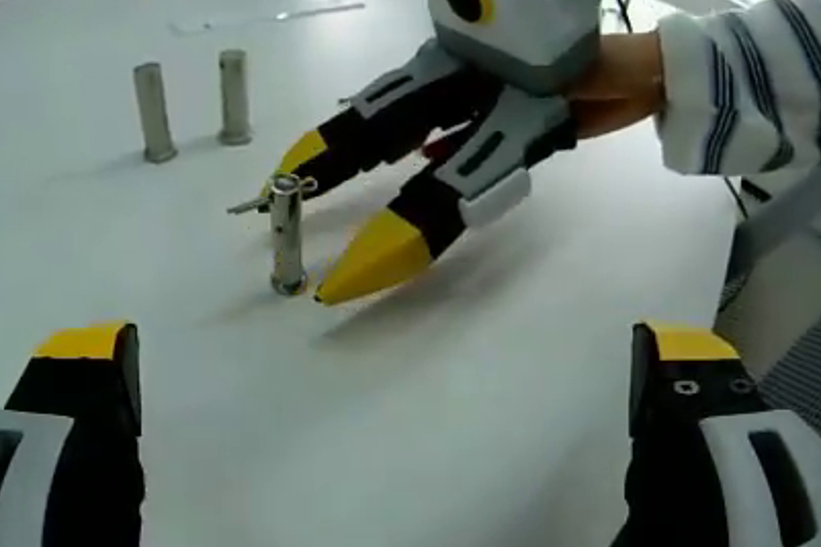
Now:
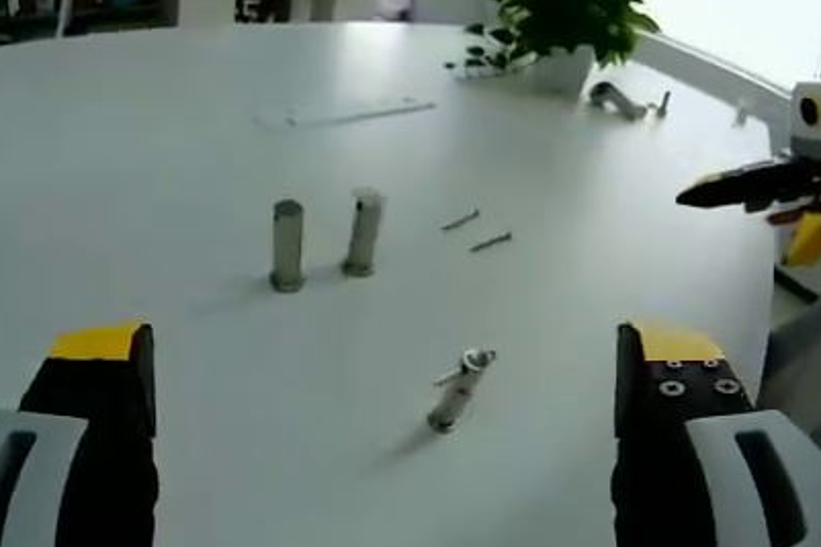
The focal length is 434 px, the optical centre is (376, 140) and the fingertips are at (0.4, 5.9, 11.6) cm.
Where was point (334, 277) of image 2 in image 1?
[209, 146]
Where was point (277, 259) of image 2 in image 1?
[145, 128]
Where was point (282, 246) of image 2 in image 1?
[146, 112]
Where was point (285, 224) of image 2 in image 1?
[145, 87]
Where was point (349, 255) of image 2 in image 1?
[224, 123]
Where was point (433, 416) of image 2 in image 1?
[275, 278]
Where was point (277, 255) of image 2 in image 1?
[144, 123]
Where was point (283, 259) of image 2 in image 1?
[150, 126]
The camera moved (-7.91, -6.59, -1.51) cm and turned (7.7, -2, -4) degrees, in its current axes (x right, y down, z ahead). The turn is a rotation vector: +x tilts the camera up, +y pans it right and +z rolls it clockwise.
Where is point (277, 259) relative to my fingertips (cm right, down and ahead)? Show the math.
In image 1: (145, 128)
Lens distortion: too large to triangulate
Depth by eye ≈ 28.1 cm
Right of the camera ≈ -6.8 cm
Down from the camera ≈ 8.1 cm
Offset = (right, down, depth) − fingertips = (-6.8, 8.1, 28.1) − (0.4, 5.9, 11.6) = (-7.2, 2.2, 16.5) cm
Would closing now pinch that exact spot? no
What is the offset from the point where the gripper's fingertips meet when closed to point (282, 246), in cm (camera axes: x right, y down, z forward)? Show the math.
In image 1: (146, 112)
Lens distortion: too large to triangulate
Depth by eye ≈ 27.5 cm
Right of the camera ≈ -6.2 cm
Down from the camera ≈ 7.0 cm
Offset = (right, down, depth) − fingertips = (-6.2, 7.0, 27.5) − (0.4, 5.9, 11.6) = (-6.6, 1.1, 15.9) cm
Would closing now pinch that exact spot? no
